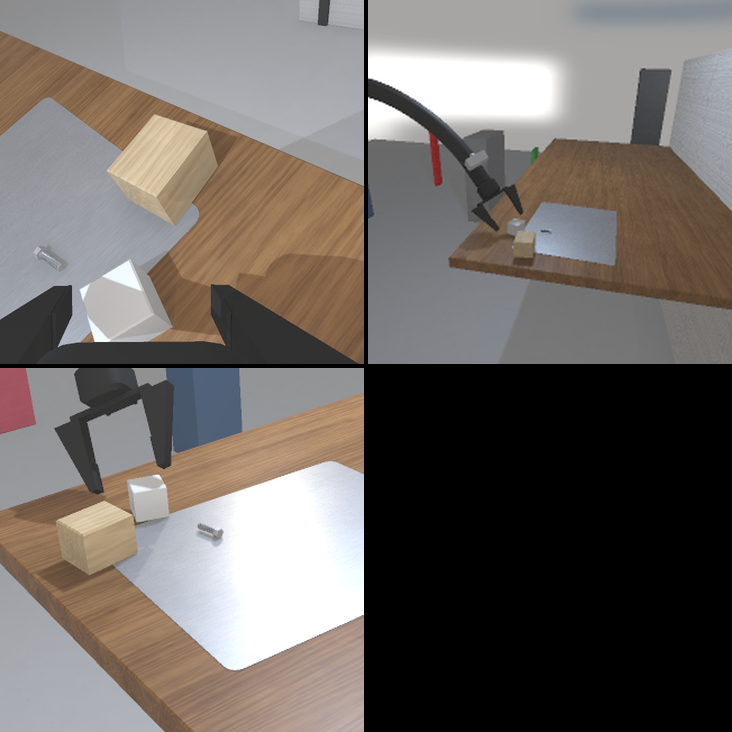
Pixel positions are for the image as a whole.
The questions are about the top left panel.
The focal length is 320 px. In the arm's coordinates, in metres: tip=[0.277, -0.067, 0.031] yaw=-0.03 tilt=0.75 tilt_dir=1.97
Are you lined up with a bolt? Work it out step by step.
Bolt: at (48, 258)
Where the gripper would land if lowered straight down: (143, 300)
Error right in the picture ≈ -0.087 m
Error up in the picture ≈ 0.046 m
Picture right, in the arm's axes = (cos(yaw), sin(yaw)) = (cos(-0.03), sin(-0.03)) = (1.000, -0.030)
Picture up, in the arm's axes = (-sin(yaw), cos(yaw)) = (0.030, 1.000)
Move = error right × picture right + error up × picture up = -0.087 × (1.000, -0.030) + 0.046 × (0.030, 1.000) = (-0.086, 0.049) m
Goal = tip + move = (0.277, -0.067) + (-0.086, 0.049) = (0.191, -0.018) m
Distance to move = √((-0.086)² + 0.049²) = 0.099 m
Lined up (within 0.02 m)? 0.099 ≥ 0.02, so no
